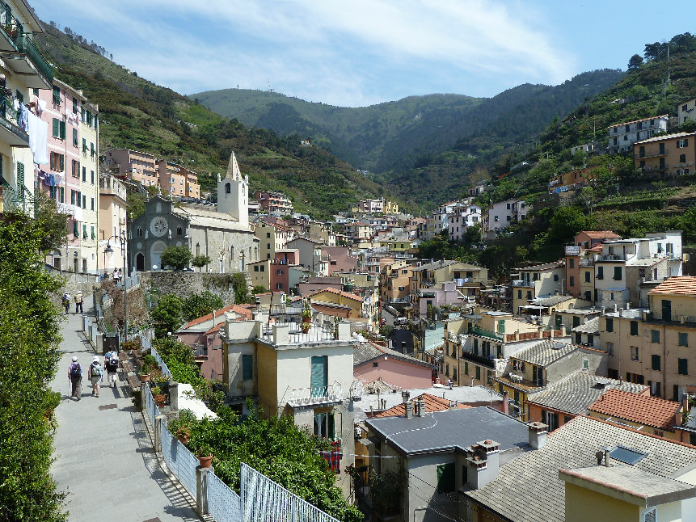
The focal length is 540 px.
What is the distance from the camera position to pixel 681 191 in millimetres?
64206

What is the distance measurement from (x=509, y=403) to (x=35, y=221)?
2197 cm

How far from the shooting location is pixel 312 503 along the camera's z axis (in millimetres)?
9575

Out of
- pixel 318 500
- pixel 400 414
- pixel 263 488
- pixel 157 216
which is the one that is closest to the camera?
pixel 263 488

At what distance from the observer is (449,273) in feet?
206

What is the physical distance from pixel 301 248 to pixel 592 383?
48039 mm

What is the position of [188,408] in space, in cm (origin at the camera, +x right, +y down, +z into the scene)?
(-421, 390, 1419)

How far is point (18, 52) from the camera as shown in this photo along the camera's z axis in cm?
1435

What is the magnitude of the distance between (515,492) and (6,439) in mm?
11231

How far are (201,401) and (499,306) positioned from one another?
4146 cm

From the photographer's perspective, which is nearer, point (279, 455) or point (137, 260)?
point (279, 455)

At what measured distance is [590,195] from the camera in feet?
225

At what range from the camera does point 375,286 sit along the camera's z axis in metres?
66.3

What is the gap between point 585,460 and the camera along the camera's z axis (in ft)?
45.3

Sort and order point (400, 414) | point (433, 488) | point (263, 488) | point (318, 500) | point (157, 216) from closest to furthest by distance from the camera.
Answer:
point (263, 488)
point (318, 500)
point (433, 488)
point (400, 414)
point (157, 216)

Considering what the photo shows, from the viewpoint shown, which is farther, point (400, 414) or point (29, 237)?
point (400, 414)

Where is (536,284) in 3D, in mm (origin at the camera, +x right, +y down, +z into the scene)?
(17061, 2164, 48731)

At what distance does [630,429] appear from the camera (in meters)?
16.5

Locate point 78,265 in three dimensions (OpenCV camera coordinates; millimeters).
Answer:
(-17117, 284, 34023)

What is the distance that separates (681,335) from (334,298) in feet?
82.4

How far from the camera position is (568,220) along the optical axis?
62.8 m

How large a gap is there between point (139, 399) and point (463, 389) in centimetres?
1560

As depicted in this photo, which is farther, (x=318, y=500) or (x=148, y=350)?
(x=148, y=350)
